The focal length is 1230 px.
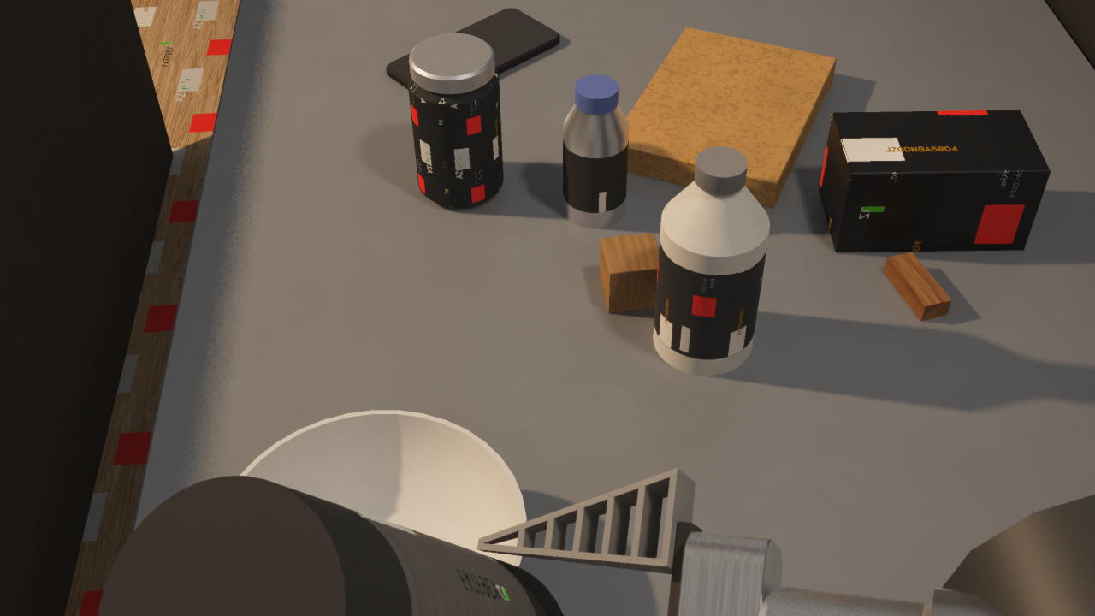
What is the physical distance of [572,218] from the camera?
2.961ft

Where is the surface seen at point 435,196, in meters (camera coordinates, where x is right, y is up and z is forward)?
(-0.083, 0.083, 0.910)

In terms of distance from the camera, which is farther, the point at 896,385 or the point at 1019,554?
the point at 896,385

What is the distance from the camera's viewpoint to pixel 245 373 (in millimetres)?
799

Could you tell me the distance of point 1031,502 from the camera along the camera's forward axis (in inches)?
28.25

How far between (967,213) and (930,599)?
0.987ft

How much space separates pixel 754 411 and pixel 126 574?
0.499 meters

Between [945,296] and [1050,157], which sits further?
[1050,157]

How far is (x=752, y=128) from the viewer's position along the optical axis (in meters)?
0.948

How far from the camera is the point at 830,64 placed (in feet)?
3.318

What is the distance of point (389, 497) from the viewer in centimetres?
71.3

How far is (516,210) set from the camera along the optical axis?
917 mm

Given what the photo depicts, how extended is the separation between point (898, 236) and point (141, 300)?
3.900 feet

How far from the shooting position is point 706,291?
74.3 centimetres

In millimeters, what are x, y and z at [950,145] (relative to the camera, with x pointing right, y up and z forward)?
(279, 112, 849)

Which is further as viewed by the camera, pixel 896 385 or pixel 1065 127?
pixel 1065 127

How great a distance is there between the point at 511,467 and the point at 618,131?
255mm

